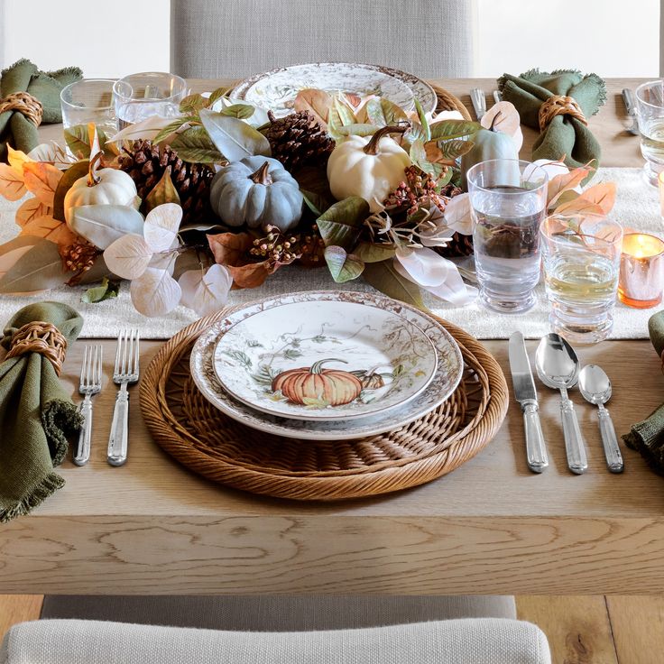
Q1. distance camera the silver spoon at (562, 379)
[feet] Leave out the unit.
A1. 4.8

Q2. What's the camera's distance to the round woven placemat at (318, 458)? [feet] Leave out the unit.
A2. 4.4

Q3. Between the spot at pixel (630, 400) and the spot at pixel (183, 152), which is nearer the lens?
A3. spot at pixel (630, 400)

